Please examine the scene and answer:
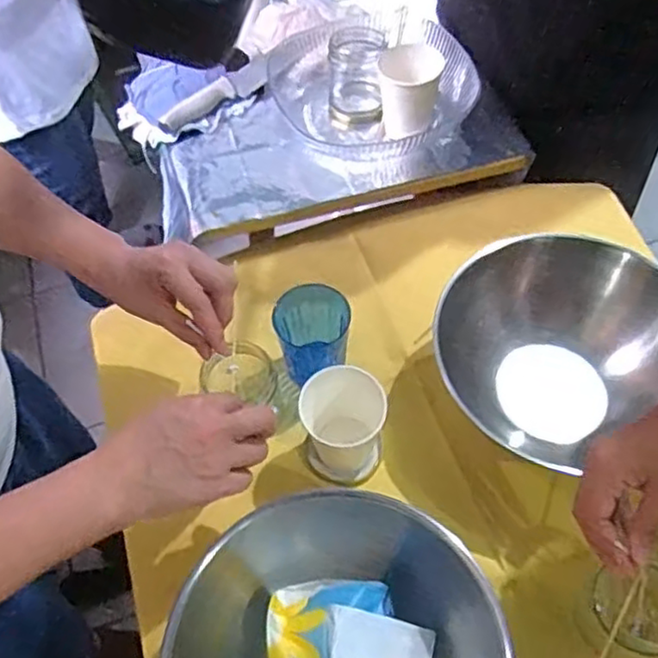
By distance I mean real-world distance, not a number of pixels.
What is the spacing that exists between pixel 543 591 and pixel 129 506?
337 millimetres

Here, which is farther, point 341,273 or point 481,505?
point 341,273

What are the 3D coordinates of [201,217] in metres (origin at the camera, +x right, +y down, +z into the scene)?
(-0.143, -0.125, 0.766)

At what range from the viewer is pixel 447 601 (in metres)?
0.523

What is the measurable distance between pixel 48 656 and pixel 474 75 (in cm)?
106.0

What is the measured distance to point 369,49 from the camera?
2.604 ft

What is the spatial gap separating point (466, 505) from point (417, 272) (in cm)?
26.1

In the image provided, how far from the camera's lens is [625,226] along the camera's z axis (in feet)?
2.433

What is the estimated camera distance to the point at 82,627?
3.682 ft

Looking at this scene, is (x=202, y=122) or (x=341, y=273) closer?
(x=341, y=273)

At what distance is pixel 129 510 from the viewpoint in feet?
1.545

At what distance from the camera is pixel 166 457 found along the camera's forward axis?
484mm

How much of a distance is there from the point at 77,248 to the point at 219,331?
136 mm

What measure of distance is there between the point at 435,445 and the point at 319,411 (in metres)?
0.118

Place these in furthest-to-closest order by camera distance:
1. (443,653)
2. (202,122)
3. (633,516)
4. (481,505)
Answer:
(202,122) → (481,505) → (443,653) → (633,516)

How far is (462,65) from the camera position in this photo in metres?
0.778

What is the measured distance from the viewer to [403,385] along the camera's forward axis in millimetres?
673

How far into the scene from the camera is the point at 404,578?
1.827ft

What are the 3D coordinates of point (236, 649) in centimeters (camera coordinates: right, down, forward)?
(-7.2, 24.8, 52.8)

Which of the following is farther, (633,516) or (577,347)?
(577,347)

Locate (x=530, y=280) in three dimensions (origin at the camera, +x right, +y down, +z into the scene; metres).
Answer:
(0.184, -0.044, 0.621)

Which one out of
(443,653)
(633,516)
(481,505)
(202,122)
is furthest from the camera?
(202,122)

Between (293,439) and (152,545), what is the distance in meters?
0.157
